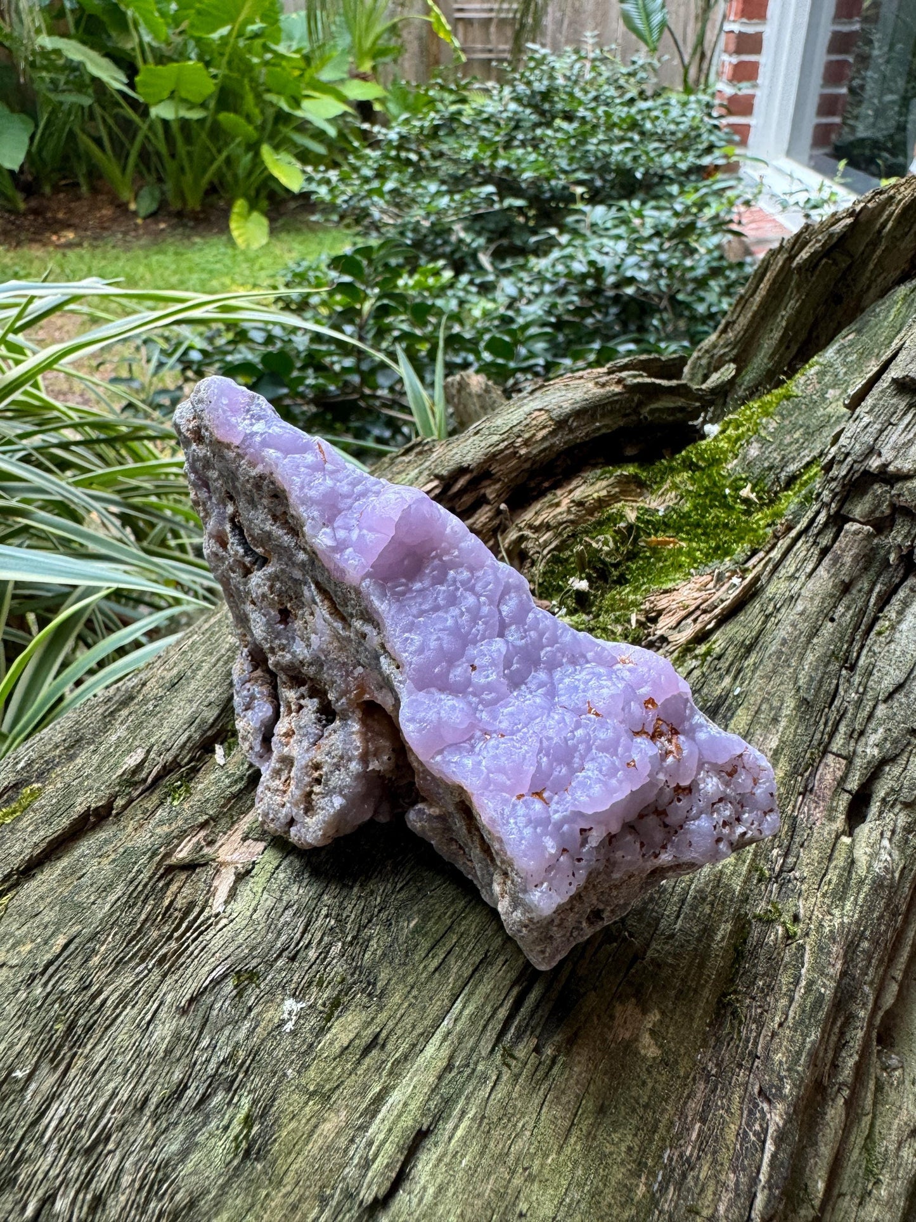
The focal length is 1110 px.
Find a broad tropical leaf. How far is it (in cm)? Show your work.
Pixel: (87, 60)
Endpoints: (42, 34), (130, 91)
Apparent size = √((130 − 42)² + (91 − 34)²) = 105 px
True size ≈ 32.0 cm
Distance = focal length × true size ÷ apparent size = 1110 × 32.0 ÷ 105 = 338.3 cm
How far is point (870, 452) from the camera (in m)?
1.288
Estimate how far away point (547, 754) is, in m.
0.922
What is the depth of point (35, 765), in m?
1.188
